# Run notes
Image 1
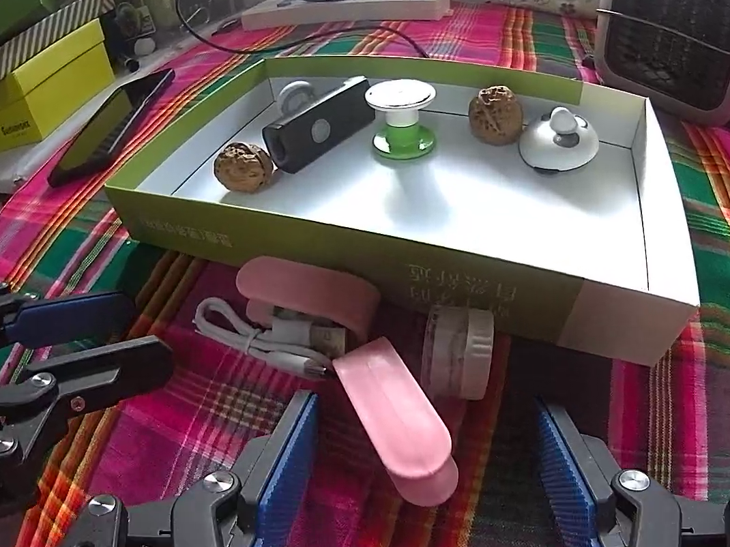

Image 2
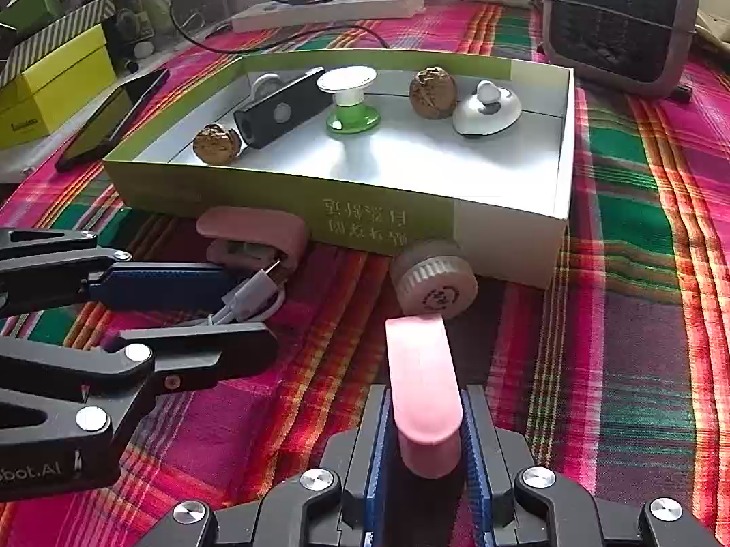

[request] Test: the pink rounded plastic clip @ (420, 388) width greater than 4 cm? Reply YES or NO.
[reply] NO
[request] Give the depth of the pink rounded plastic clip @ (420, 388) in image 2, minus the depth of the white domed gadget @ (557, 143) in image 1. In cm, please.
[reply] -7.5 cm
